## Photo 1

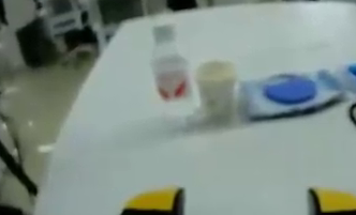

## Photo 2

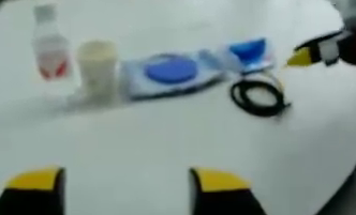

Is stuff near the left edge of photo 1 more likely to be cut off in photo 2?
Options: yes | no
yes
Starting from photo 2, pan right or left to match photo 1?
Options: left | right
left
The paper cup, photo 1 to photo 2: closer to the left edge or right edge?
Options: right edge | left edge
left edge
